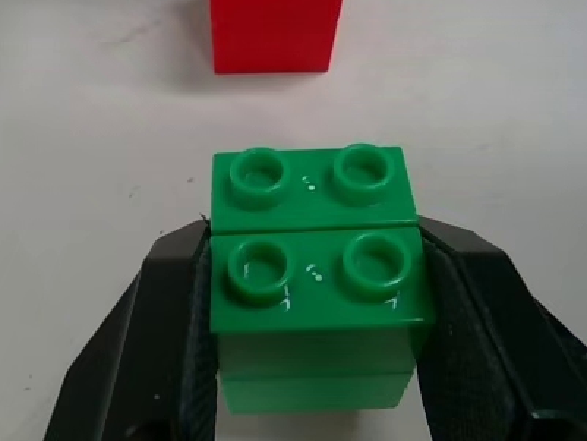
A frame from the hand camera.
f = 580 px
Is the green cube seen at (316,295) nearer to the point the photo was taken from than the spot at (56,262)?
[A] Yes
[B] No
[A] Yes
